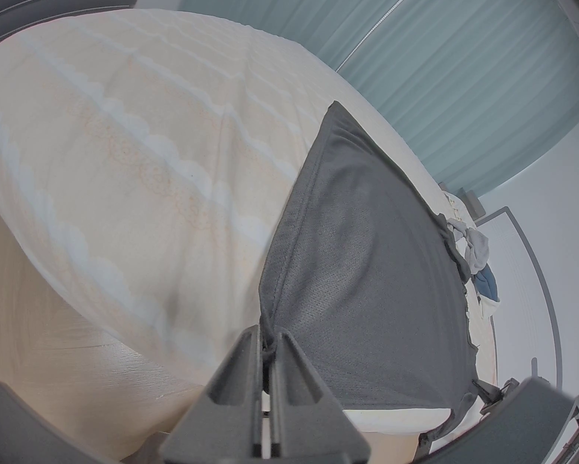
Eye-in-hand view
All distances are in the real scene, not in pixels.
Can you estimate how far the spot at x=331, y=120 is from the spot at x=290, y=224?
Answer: 25.0 centimeters
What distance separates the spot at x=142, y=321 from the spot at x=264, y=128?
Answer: 18.3 centimeters
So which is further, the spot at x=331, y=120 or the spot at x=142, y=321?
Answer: The spot at x=331, y=120
